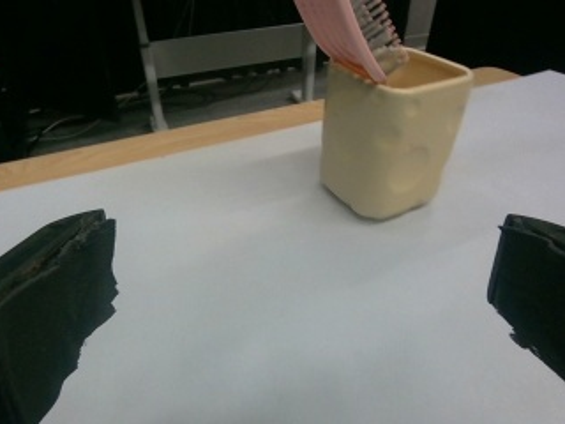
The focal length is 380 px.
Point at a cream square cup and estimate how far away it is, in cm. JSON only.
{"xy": [391, 124], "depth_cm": 25.3}
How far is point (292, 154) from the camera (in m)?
0.398
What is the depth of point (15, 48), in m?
1.592
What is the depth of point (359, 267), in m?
0.274
